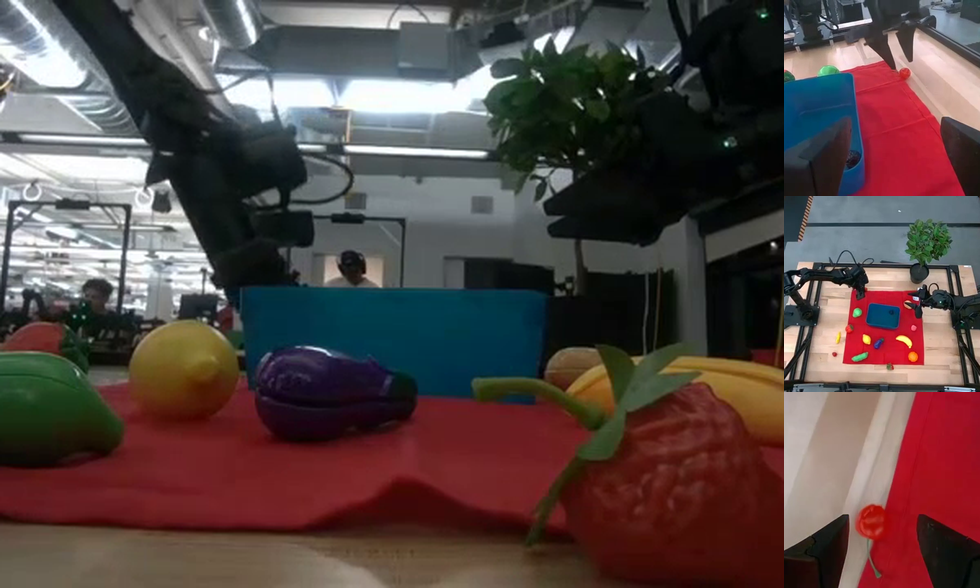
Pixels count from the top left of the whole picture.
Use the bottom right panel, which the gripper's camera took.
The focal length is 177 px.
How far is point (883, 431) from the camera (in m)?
0.155
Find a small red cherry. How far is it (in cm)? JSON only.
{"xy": [871, 521], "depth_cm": 12.3}
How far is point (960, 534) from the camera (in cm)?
7.6
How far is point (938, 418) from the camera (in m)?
0.156
